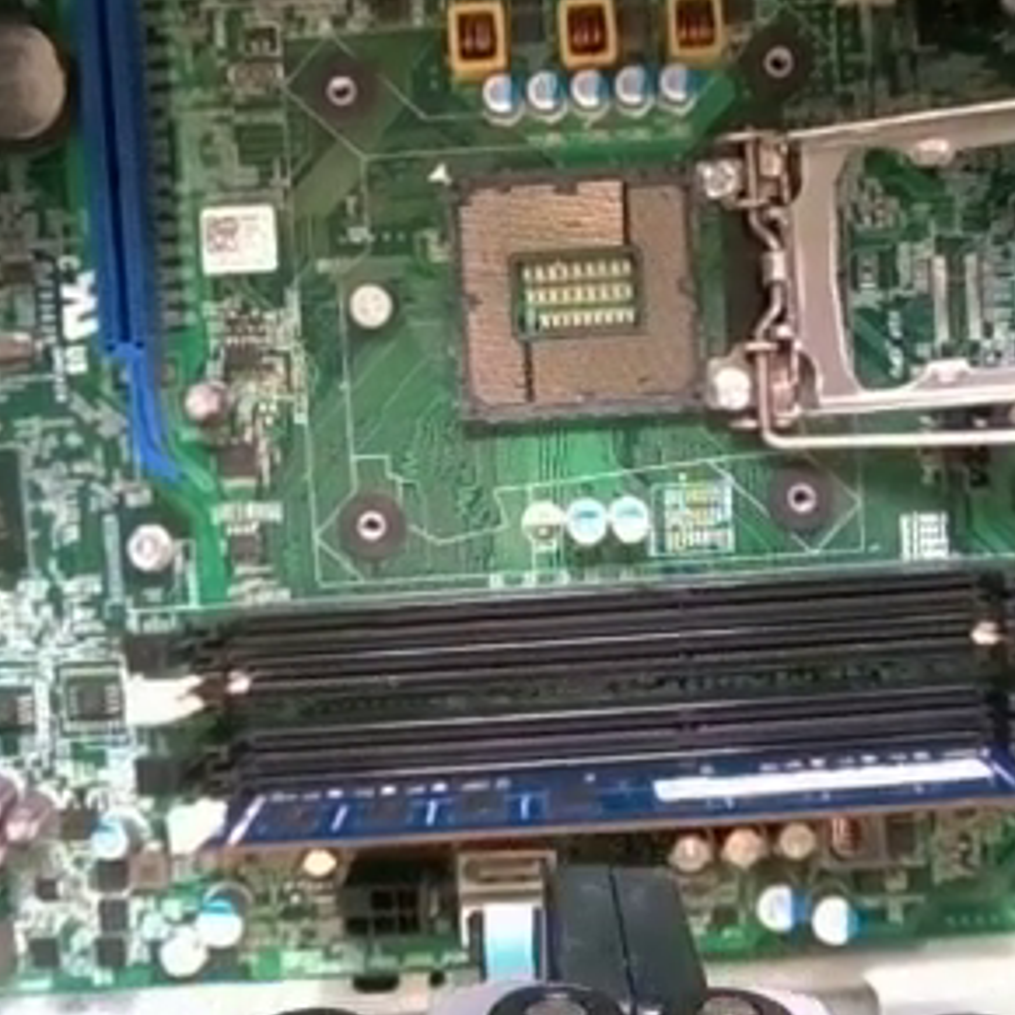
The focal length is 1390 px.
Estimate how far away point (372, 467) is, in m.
0.242
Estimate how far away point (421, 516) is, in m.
0.242
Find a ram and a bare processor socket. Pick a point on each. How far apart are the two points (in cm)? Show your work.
Ram: pixel (635, 789), depth ≈ 22.9 cm
Bare processor socket: pixel (582, 299), depth ≈ 23.9 cm
Difference across the image ≈ 8.3 cm
Depth difference = 23.9 - 22.9 = 1.0 cm
Straight-line distance = √(difference across the image² + depth difference²) = √(8.3² + 1.0²) = 8.4 cm
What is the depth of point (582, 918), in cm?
14.8
